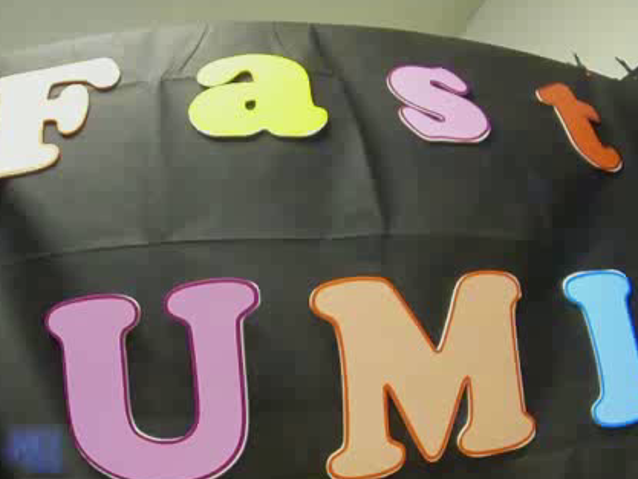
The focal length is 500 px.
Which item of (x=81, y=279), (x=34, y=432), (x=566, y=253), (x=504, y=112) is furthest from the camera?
(x=504, y=112)

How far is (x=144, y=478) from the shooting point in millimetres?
540

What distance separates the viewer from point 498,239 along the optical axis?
76.8cm

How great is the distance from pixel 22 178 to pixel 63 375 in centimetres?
40.4

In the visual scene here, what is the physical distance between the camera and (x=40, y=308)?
617mm

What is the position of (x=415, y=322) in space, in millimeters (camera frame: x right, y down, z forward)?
(138, 123, 676)

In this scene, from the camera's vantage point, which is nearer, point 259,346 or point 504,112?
point 259,346

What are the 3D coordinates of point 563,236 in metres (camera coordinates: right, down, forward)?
(0.435, -0.039, 0.795)

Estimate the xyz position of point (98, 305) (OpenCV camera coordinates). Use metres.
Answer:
(-0.305, 0.097, 0.626)

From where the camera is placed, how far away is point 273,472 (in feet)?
1.876

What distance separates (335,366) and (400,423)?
4.90 inches

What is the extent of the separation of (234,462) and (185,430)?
8.3cm

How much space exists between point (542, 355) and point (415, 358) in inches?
8.52

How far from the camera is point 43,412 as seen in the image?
55.3cm

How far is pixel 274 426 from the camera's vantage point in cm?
59.5

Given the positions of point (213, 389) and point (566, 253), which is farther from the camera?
point (566, 253)

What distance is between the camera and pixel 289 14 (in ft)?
3.527

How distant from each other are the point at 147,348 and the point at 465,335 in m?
0.450

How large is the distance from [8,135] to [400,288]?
743mm

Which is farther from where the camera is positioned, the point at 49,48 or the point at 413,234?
the point at 49,48

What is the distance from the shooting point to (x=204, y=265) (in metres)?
0.678

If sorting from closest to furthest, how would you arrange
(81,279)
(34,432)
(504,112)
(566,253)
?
1. (34,432)
2. (81,279)
3. (566,253)
4. (504,112)

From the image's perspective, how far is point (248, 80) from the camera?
887mm
